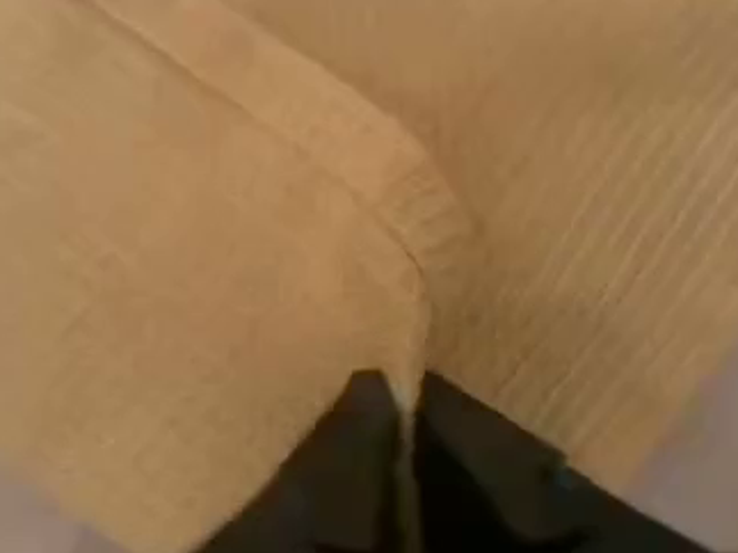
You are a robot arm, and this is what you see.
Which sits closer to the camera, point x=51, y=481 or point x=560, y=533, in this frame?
point x=560, y=533
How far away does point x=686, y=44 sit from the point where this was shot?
11.8cm
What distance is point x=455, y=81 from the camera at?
12.0cm
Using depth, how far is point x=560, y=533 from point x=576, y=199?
7.0cm
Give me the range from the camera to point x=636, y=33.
11.8cm
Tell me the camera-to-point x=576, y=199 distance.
12.1cm
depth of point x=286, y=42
11.9cm
